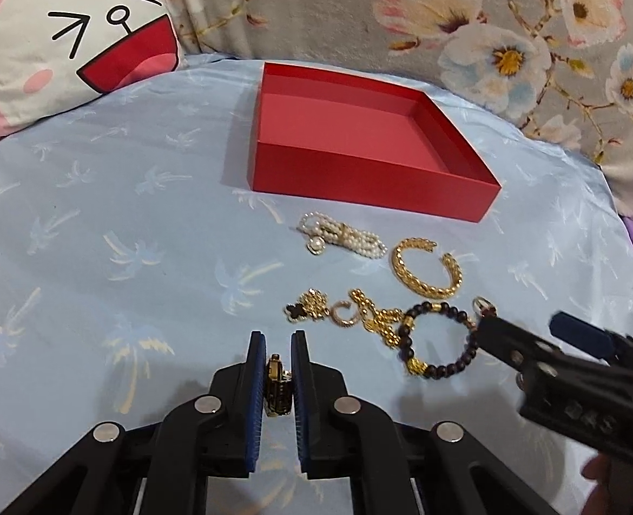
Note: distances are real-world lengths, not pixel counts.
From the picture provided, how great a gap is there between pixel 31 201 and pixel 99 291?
5.36 inches

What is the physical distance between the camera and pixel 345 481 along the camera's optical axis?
0.448ft

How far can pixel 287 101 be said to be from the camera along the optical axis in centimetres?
42.5

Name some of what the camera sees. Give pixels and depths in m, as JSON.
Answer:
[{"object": "gold watch", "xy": [278, 385], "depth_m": 0.109}]

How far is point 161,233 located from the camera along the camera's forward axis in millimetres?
219

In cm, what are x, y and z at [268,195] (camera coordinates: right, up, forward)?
(-4.1, 5.3, 27.8)

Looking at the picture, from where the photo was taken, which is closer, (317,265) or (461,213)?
(317,265)

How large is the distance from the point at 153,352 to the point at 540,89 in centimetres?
72.7

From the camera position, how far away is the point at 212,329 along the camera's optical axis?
0.179 metres

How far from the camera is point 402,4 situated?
417 mm

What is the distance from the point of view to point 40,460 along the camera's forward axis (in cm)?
9.7

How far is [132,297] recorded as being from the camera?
0.586 feet

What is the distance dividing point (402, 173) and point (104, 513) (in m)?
0.288

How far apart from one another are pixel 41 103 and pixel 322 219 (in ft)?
1.275

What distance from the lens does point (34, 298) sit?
0.154 metres

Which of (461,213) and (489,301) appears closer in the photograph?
(489,301)

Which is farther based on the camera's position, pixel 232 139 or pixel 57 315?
pixel 232 139

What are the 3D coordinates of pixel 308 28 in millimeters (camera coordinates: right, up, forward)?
(-2, 393, 478)
